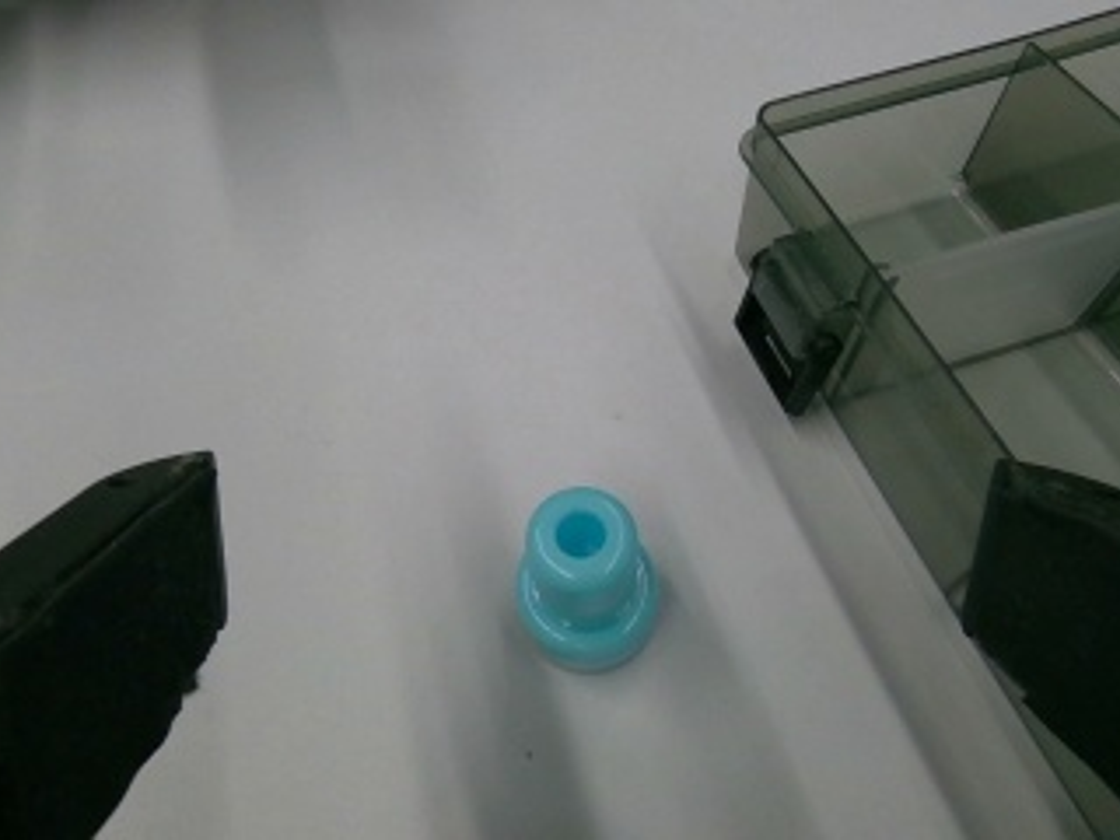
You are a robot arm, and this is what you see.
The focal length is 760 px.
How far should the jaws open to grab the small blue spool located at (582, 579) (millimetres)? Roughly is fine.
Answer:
Something like 25 millimetres.
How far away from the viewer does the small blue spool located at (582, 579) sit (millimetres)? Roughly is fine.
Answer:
Its depth is about 116 millimetres.
